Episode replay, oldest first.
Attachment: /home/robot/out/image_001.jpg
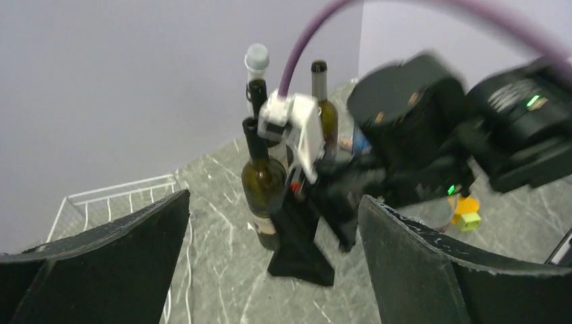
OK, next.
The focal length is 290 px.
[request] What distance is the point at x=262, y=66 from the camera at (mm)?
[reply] 559 mm
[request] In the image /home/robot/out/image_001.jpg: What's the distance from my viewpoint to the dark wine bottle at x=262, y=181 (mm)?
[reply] 453 mm
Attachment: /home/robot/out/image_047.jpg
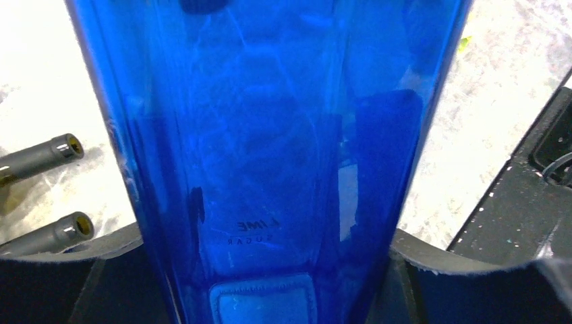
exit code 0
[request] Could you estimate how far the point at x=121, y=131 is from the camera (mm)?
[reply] 57 mm
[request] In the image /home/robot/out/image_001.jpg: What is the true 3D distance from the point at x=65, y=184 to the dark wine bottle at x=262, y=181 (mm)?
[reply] 485 mm
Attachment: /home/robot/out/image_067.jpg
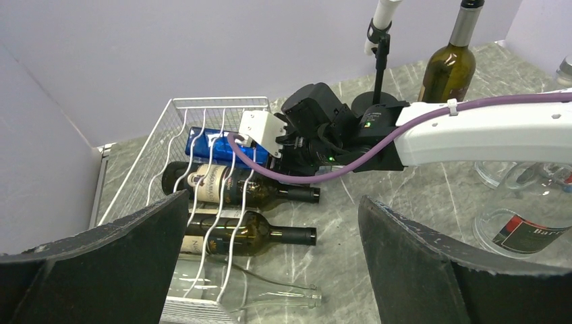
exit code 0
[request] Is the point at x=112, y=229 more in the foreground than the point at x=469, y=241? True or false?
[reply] True
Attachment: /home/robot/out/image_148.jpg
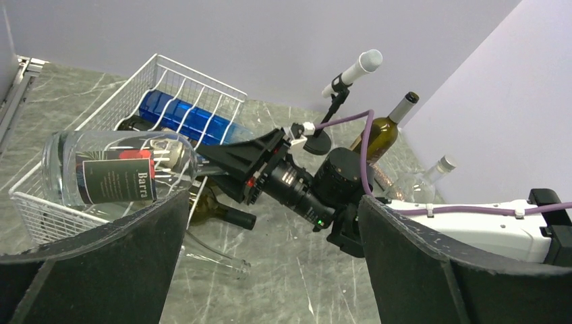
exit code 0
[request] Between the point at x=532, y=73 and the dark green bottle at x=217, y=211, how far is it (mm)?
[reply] 909 mm
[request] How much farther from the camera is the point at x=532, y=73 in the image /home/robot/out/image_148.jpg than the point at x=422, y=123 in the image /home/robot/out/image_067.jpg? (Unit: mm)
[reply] 483 mm
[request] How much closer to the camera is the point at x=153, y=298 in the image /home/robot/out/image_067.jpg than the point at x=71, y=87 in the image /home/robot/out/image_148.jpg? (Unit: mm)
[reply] 529 mm
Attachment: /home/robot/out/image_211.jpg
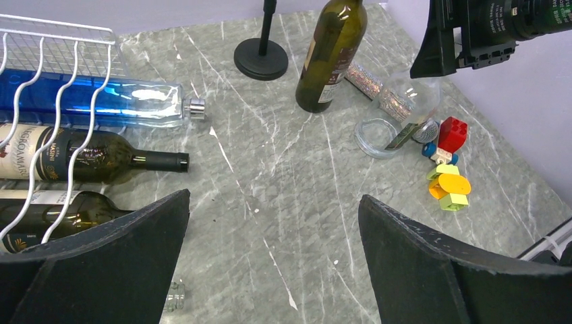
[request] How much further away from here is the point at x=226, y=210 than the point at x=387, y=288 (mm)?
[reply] 332 mm
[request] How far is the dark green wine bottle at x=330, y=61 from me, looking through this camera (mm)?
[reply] 467 mm
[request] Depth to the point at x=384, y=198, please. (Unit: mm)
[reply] 511 mm
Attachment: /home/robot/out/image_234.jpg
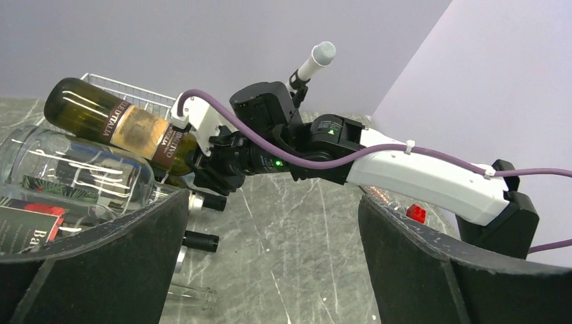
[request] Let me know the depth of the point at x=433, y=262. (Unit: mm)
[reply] 82 mm
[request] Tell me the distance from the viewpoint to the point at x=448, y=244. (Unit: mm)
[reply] 89 mm
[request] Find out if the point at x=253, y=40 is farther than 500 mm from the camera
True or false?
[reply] True
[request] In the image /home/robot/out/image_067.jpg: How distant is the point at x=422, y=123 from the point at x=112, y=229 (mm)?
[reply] 303 mm
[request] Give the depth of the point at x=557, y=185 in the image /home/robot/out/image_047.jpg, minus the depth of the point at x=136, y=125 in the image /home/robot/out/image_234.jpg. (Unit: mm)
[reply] -113 mm
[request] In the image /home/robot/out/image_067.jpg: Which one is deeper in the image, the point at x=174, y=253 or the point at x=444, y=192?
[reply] The point at x=444, y=192
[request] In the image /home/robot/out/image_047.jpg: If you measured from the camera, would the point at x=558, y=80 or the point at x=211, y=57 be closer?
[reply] The point at x=211, y=57
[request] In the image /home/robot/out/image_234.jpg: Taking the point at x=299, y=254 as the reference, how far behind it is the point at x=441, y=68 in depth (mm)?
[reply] 295 mm
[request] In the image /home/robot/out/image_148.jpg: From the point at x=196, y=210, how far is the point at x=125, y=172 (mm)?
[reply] 206 mm
